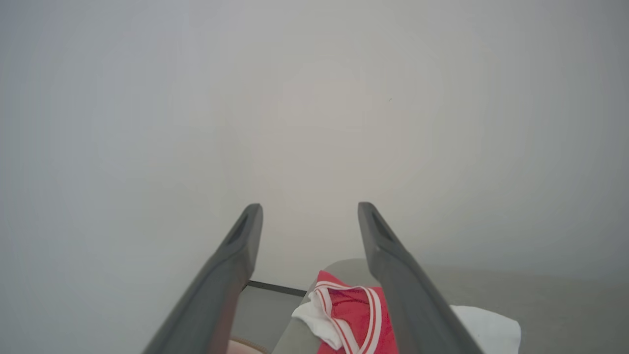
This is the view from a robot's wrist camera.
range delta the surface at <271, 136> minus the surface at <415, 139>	12.3 centimeters
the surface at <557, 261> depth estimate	57.2 centimeters
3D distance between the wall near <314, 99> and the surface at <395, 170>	28.8 centimeters
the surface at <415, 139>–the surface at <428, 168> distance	8.3 centimeters
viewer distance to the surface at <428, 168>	61.5 centimeters
